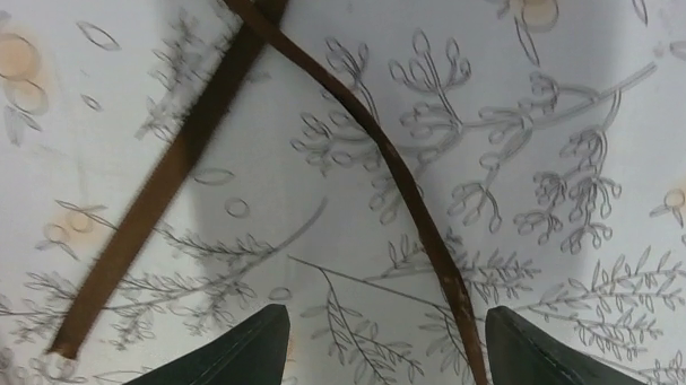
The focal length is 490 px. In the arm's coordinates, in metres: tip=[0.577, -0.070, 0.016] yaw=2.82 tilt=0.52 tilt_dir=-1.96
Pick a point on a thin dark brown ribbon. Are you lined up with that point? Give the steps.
Thin dark brown ribbon: pixel (259, 14)
Where the gripper would land: (385, 297)
Gap right in the picture ≈ -0.032 m
Gap up in the picture ≈ 0.083 m
Picture right, in the arm's axes = (cos(yaw), sin(yaw)) = (cos(2.82), sin(2.82)) = (-0.949, 0.316)
Picture up, in the arm's axes = (-sin(yaw), cos(yaw)) = (-0.316, -0.949)
Move = gap right * picture right + gap up * picture up = -0.032 * (-0.949, 0.316) + 0.083 * (-0.316, -0.949) = (0.004, -0.089) m
New position = tip + move = (0.577, -0.070) + (0.004, -0.089) = (0.581, -0.159) m
Distance to move = sqrt(0.004^2 + (-0.089)^2) = 0.089 m
Lined up (within 0.02 m)? 0.089 >= 0.02, so no
